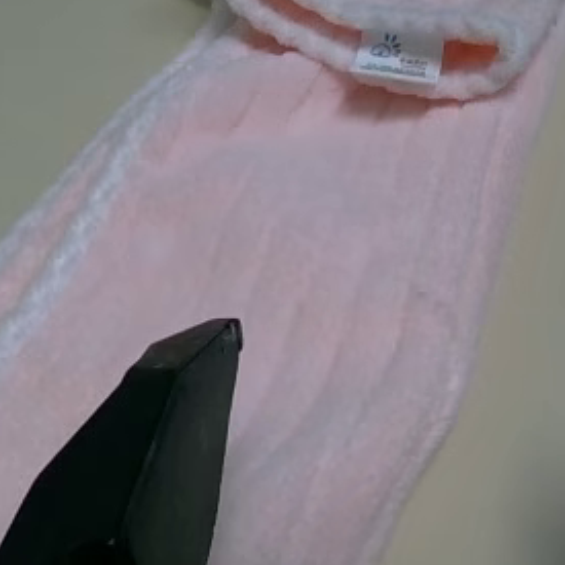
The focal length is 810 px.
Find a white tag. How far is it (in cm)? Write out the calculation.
Location: (389, 54)
Edges: (358, 50), (440, 60)
Size in the image = √((440 − 358)² + (60 − 50)²) = 83 px
Real size ≈ 2.5 cm
Distance from the camera = focal length × real size / size in the image = 810 × 2.5 / 83 = 24.4 cm
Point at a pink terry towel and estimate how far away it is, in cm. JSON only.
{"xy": [313, 175], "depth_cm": 23.0}
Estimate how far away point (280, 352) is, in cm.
19.2
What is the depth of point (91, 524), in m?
0.074
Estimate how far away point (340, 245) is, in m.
0.212
